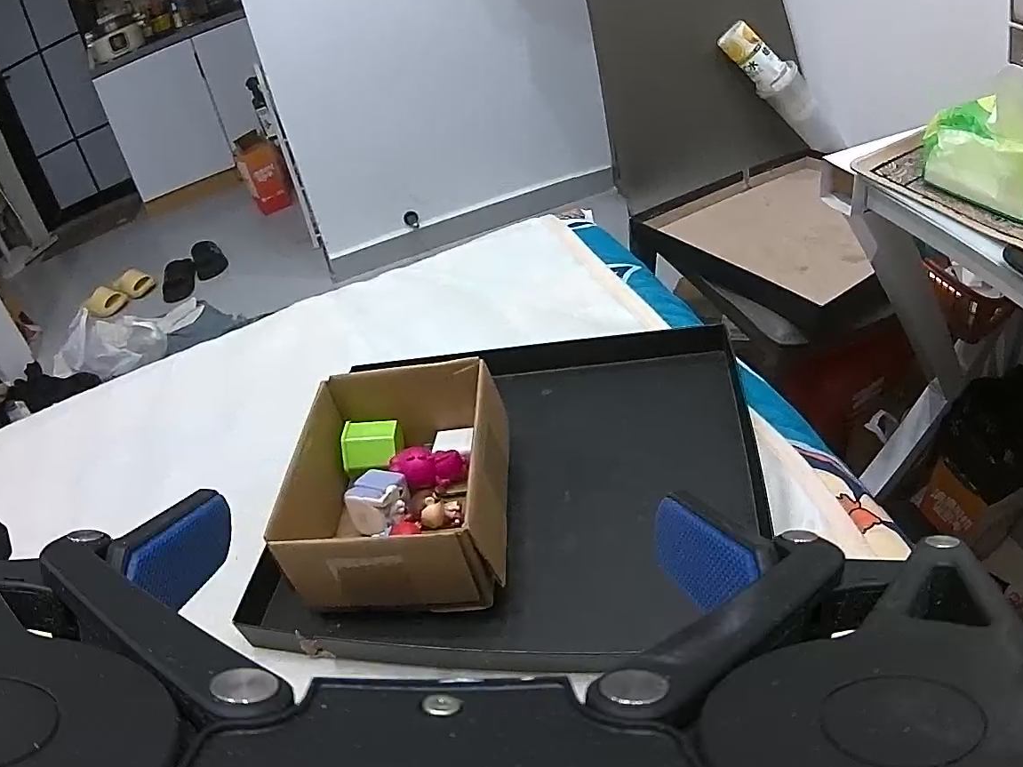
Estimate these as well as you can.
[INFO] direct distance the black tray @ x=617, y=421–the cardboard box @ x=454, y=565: 9.7 inches
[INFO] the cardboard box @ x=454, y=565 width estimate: 7.1 inches
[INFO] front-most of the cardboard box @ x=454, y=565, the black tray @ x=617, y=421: The cardboard box
